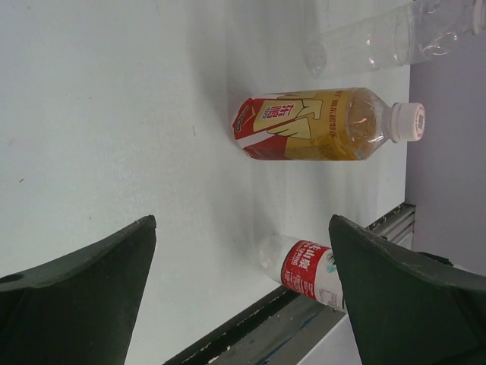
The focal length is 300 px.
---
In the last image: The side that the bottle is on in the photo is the right.
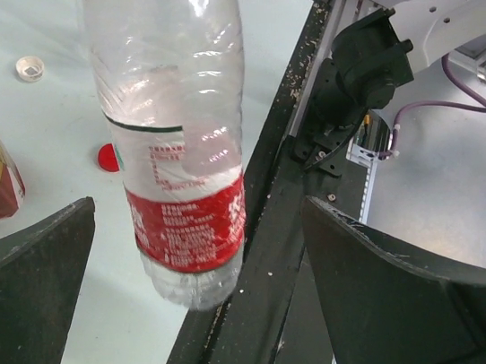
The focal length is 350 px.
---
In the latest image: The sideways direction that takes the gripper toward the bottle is left.
